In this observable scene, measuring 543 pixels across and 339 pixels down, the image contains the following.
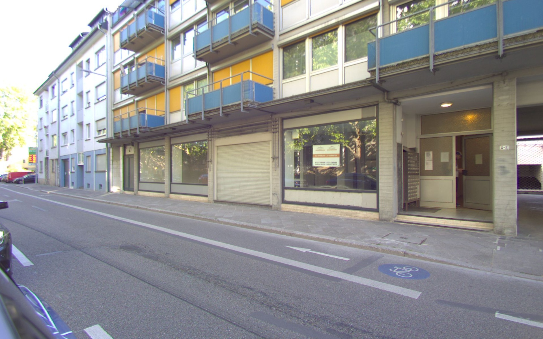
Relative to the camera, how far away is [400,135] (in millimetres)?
8036

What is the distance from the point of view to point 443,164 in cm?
910

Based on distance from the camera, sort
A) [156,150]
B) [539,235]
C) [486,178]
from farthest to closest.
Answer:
[156,150] → [486,178] → [539,235]

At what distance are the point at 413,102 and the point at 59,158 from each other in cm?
3589

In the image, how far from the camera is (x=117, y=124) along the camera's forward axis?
1699cm

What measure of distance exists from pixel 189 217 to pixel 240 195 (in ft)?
8.28

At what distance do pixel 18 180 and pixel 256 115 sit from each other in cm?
5262

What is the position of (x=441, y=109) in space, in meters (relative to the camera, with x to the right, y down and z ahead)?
(5.51, -1.83, 8.95)

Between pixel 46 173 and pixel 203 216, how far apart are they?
3763 centimetres

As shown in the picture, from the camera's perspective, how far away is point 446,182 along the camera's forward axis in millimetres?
9059

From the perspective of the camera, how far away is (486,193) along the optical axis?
8.56 m

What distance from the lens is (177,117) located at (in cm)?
1530

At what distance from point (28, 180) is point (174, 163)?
149ft

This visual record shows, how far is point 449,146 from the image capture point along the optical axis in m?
9.00

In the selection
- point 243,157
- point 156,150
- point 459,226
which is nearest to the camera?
point 459,226

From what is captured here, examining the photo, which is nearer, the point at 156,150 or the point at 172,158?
the point at 172,158

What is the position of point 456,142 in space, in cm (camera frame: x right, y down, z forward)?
(595, -81, 887)

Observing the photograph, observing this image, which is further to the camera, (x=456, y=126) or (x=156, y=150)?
(x=156, y=150)

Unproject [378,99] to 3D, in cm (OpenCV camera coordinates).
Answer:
(317, -193, 806)

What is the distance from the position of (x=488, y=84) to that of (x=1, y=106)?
10468 centimetres

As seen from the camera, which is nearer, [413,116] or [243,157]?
[413,116]

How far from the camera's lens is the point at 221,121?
12244mm

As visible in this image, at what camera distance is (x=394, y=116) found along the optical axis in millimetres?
7748
